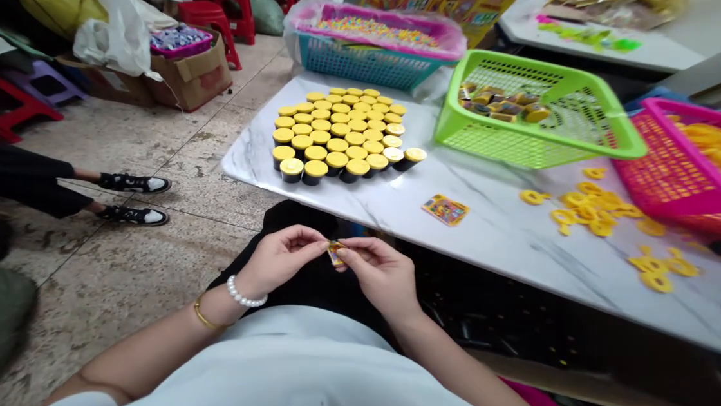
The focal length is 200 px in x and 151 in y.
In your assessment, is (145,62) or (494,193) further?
(145,62)

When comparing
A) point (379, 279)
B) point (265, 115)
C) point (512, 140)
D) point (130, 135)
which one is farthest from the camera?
point (130, 135)

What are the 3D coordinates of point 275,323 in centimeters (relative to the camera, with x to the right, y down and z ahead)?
(-11.8, 22.5, 27.0)

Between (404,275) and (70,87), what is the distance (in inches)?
79.36

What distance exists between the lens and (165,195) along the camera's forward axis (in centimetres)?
77.7

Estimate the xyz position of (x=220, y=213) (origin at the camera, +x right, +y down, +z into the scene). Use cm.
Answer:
(-67.6, 7.3, 83.6)

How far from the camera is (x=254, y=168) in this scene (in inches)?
10.70

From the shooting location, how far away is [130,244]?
2.095 ft

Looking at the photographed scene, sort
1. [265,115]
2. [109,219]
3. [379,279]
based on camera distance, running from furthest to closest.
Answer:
[109,219], [265,115], [379,279]

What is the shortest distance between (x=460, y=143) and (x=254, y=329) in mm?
508

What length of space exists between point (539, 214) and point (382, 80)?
17.79 inches

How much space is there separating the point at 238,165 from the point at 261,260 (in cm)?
18.7

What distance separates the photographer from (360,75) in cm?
46.9

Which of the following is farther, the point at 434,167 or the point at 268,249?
the point at 434,167

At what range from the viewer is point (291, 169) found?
0.246 meters

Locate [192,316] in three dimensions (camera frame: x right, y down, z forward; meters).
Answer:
(-0.182, 0.170, 0.184)

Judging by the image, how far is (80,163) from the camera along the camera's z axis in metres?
0.619

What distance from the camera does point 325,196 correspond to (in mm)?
298

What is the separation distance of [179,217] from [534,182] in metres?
1.195

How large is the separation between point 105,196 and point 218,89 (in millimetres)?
1183

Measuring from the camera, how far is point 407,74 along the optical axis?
47.2cm

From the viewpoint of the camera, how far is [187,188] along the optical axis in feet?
2.731
